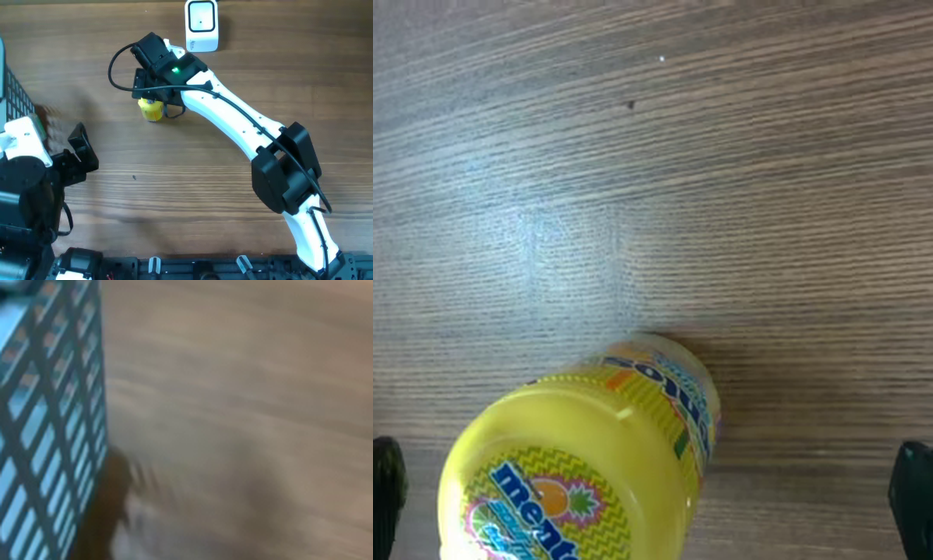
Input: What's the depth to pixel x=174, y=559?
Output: 434 mm
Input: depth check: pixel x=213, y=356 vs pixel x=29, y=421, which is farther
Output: pixel x=213, y=356
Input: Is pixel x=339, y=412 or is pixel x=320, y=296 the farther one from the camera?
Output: pixel x=320, y=296
